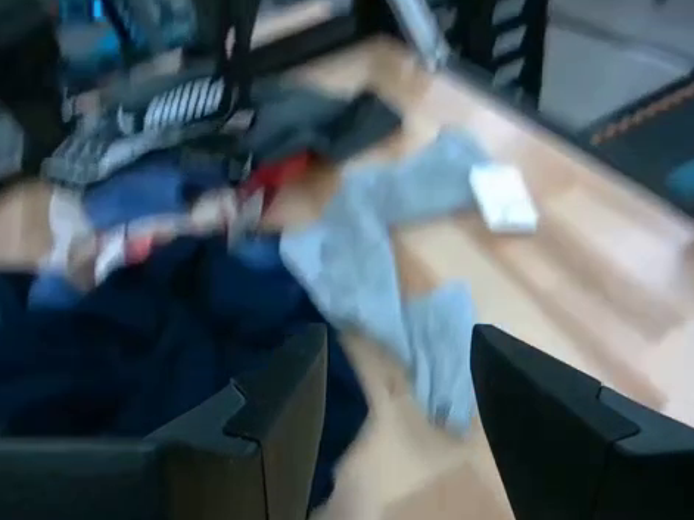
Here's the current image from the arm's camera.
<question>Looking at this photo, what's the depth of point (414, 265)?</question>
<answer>294 mm</answer>
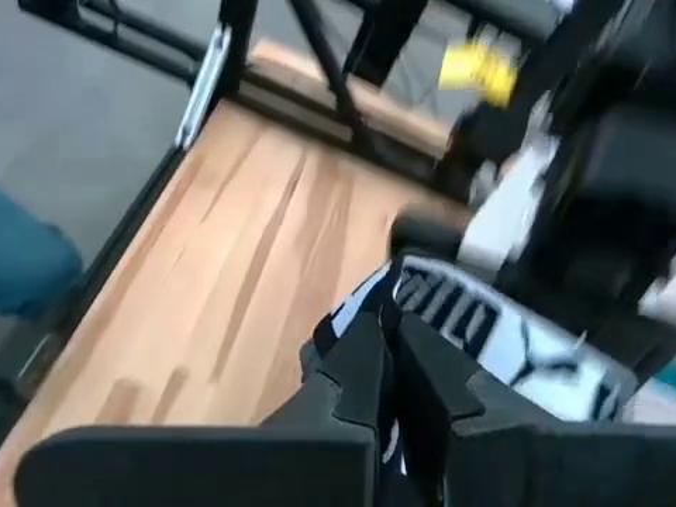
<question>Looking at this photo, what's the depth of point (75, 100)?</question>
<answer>1577 mm</answer>
